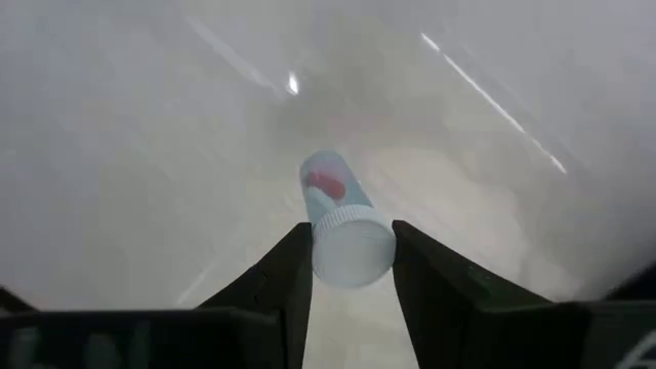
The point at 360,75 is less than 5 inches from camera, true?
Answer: No.
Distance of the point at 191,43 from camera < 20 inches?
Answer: Yes.
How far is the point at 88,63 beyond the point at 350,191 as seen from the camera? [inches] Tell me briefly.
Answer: About 3.6 inches.
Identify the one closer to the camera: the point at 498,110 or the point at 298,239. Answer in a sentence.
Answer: That would be the point at 298,239.
